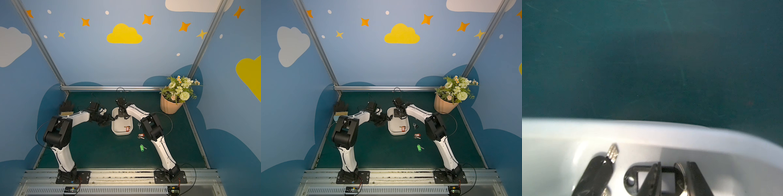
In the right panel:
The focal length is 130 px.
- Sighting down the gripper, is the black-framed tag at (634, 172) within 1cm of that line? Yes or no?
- no
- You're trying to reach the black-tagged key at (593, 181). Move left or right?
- left
